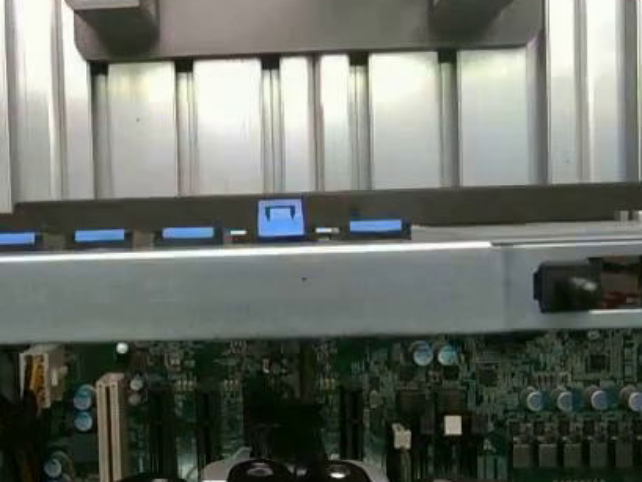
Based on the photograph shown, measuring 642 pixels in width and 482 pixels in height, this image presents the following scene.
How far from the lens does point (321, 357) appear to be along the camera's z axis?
265mm

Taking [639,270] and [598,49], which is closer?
[639,270]

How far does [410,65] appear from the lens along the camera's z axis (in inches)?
11.15

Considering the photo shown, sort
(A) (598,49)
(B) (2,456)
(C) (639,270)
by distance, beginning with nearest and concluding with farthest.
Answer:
(C) (639,270) → (B) (2,456) → (A) (598,49)

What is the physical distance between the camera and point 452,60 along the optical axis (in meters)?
0.285

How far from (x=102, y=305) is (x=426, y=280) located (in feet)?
0.196

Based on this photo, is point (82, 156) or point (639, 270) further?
point (82, 156)

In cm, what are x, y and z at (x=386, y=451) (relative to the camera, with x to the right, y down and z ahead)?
(2.7, 8.9, 26.5)

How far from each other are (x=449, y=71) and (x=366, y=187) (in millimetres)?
64

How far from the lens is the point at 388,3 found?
0.278m

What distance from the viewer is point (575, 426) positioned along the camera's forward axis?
0.272 m

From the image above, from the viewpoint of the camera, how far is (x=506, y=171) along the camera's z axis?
0.286 metres

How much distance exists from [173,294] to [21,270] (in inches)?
1.15

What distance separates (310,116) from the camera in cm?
28.1

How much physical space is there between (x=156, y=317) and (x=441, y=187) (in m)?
0.194

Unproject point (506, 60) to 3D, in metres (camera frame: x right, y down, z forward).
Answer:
(0.082, -0.081, 0.286)

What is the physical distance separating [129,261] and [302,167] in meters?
0.175

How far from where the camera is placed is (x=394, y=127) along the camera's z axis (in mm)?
283

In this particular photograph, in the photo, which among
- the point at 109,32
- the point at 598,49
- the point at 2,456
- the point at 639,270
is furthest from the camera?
the point at 598,49

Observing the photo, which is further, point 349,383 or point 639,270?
point 349,383

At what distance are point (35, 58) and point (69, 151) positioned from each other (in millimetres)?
46

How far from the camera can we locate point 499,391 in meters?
0.270

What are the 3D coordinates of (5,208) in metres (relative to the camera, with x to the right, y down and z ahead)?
(-0.146, -0.015, 0.271)
